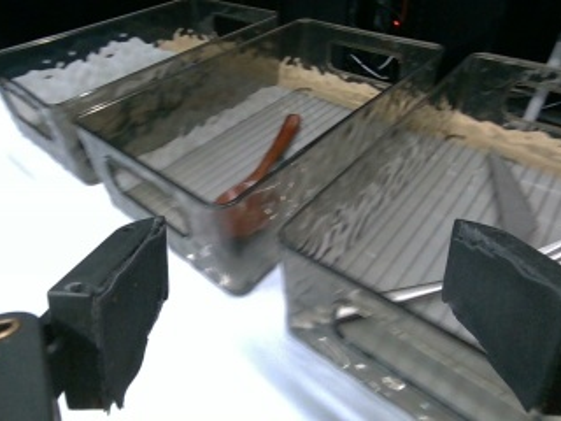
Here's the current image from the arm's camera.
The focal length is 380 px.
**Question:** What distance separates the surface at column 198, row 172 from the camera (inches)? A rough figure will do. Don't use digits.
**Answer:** thirteen inches

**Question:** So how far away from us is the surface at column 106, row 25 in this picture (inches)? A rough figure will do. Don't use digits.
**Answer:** seventeen inches

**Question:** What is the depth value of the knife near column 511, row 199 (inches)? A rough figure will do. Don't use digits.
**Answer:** eleven inches

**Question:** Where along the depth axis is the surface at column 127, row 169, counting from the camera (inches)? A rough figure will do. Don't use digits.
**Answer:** nine inches

